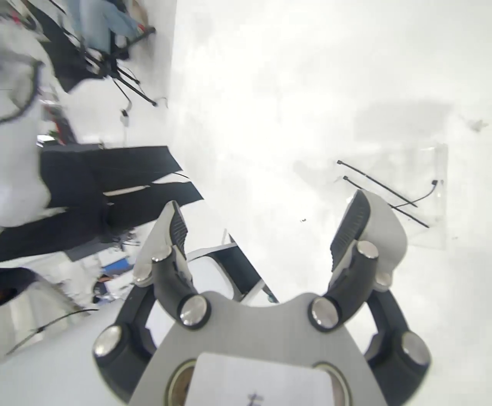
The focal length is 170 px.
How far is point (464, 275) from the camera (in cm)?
17.0
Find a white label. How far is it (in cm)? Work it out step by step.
Location: (223, 380)
Opposite edges: (191, 379), (330, 379)
Span in pixels = 330 - 191 = 139 px
True span ≈ 3.6 cm
Distance = focal length * true span / span in pixels = 170 * 3.6 / 139 = 4.4 cm
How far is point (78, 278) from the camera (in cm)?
298.4
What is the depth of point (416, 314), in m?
0.207
